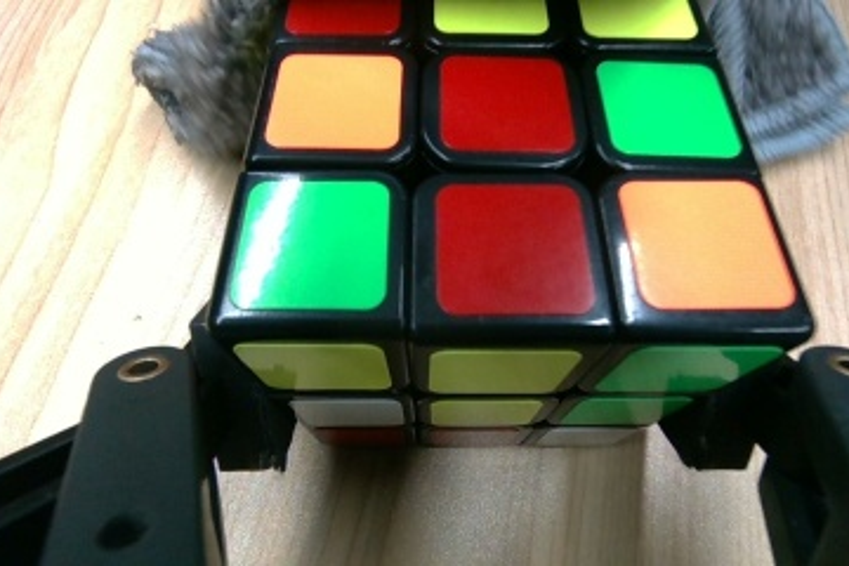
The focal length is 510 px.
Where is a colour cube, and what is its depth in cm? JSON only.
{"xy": [508, 277], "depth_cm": 4.9}
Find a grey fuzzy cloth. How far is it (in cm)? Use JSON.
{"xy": [798, 79], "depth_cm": 13.5}
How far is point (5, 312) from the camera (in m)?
0.108
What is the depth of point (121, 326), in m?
0.107
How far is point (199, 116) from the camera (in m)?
0.114
